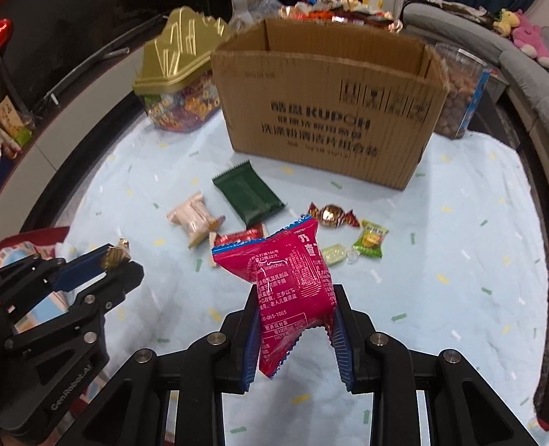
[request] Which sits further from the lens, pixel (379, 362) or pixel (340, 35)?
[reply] pixel (340, 35)
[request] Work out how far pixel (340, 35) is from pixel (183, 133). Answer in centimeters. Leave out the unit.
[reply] 28.4
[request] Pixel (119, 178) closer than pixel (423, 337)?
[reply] No.
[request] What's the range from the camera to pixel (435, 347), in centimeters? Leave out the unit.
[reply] 18.3
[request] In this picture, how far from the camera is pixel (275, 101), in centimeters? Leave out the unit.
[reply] 23.6
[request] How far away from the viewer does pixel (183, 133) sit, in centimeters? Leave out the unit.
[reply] 37.9
